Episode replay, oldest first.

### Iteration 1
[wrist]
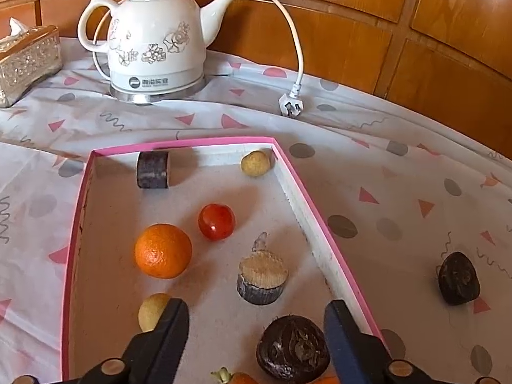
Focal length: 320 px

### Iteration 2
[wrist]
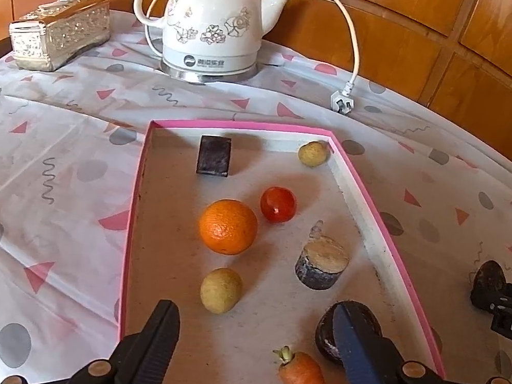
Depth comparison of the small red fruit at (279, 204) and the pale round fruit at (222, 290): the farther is the small red fruit.
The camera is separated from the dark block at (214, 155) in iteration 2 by 25.4 cm.
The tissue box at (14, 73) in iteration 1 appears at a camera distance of 37.2 cm.
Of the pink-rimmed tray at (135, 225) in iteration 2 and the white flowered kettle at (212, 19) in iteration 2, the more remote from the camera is the white flowered kettle.
